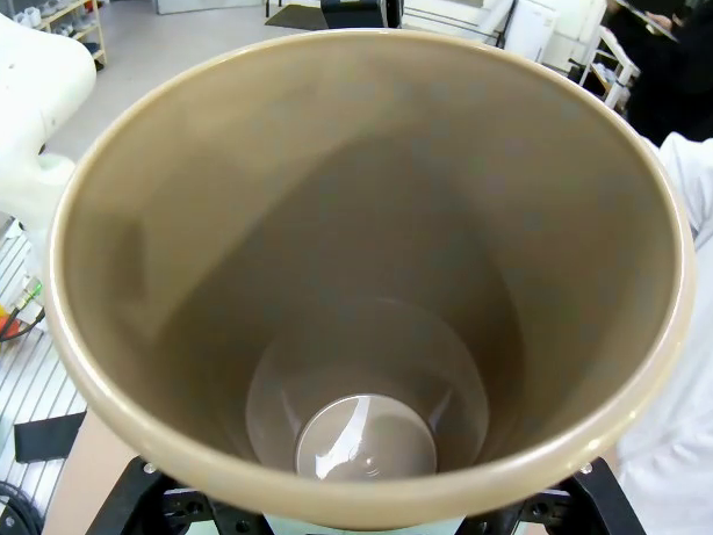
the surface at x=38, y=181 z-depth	0.40 m
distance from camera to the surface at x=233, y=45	2.79 m
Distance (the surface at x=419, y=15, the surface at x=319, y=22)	0.87 m
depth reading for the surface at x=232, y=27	3.02 m
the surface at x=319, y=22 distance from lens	3.17 m
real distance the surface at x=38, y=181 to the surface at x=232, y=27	3.31 m
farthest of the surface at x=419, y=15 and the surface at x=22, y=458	The surface at x=419, y=15
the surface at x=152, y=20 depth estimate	3.15 m
